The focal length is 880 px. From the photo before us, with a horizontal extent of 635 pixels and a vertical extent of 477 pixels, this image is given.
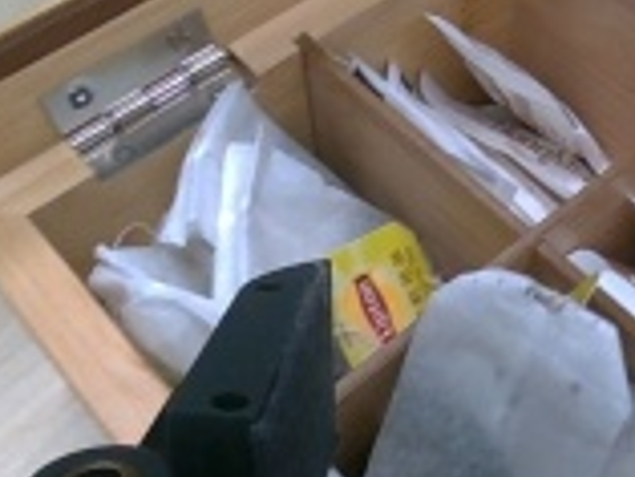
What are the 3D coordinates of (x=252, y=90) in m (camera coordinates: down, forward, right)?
(-0.031, 0.190, -0.013)

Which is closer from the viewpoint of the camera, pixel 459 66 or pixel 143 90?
pixel 143 90

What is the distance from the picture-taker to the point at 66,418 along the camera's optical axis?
0.232 meters

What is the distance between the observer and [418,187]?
18.1 cm

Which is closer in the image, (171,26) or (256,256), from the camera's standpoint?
(256,256)

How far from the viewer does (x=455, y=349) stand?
13.7 centimetres

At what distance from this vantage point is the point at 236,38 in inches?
7.71

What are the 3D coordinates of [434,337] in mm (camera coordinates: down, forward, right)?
(16, 139, 19)

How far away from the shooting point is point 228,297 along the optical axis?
0.158 metres

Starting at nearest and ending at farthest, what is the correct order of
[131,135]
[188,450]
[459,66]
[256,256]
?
[188,450]
[256,256]
[131,135]
[459,66]

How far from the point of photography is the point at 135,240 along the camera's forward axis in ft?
0.613

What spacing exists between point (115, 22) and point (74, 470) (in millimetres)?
128

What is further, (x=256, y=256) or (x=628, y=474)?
(x=256, y=256)

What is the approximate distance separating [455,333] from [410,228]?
0.058 m

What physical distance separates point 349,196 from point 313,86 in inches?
1.05

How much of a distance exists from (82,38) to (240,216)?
4.8cm

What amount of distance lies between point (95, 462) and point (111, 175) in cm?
11.4

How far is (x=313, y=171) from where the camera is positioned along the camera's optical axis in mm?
184

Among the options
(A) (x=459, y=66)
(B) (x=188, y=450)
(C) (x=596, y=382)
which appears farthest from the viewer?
(A) (x=459, y=66)

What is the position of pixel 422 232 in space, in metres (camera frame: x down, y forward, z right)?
(-0.001, 0.189, 0.023)

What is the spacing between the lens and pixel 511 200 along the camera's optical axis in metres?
0.193

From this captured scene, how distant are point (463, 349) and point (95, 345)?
0.064 m

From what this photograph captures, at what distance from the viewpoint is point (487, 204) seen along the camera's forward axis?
0.164 metres
